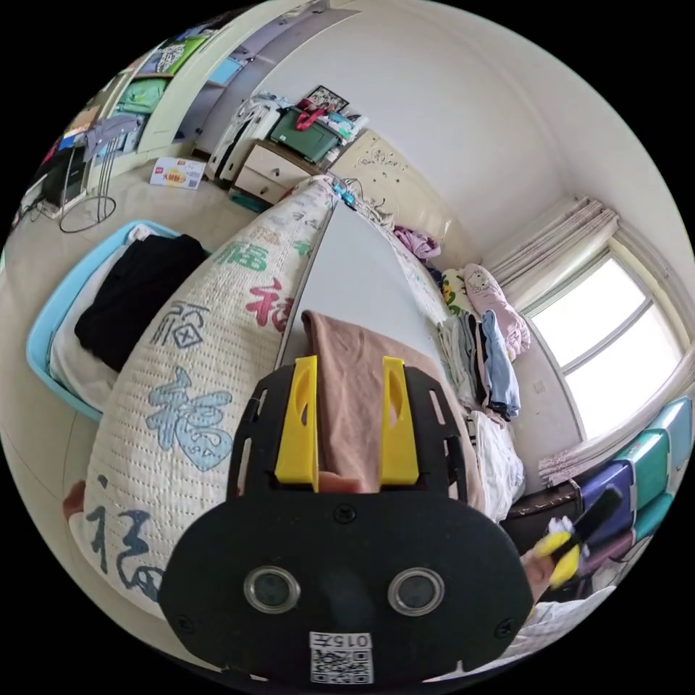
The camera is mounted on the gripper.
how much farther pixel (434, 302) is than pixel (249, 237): 79.1 cm
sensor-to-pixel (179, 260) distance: 34.2 cm
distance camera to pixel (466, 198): 148.8 cm
